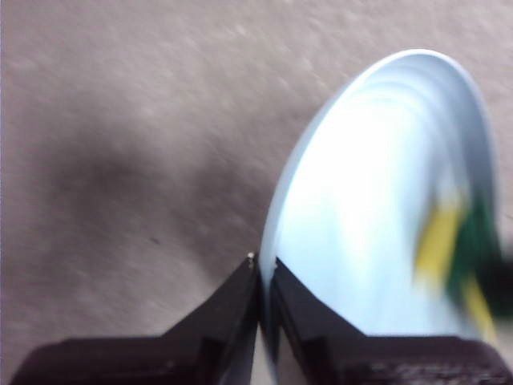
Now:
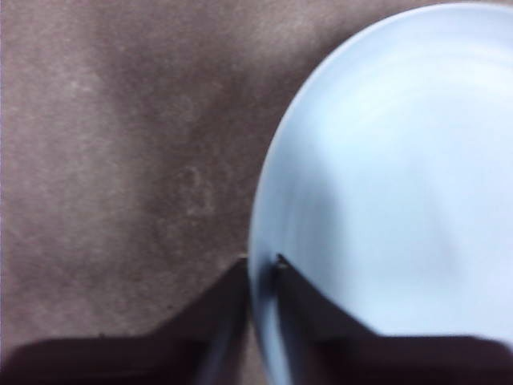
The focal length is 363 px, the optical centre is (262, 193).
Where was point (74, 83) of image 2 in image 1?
out of view
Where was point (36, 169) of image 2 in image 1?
out of view
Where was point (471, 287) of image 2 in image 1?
[189, 280]
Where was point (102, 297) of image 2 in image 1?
out of view
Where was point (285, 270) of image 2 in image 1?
on the gripper
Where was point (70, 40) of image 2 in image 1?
out of view
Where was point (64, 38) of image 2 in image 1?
out of view
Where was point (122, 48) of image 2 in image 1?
out of view
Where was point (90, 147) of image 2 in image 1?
out of view
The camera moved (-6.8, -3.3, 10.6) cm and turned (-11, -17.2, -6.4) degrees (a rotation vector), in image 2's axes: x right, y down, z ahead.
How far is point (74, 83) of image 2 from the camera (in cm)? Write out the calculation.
In image 1: out of view, so can't triangulate
Depth by eye ≈ 17.6 cm
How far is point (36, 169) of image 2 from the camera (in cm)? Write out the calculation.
In image 1: out of view, so can't triangulate
Depth by eye ≈ 16.9 cm
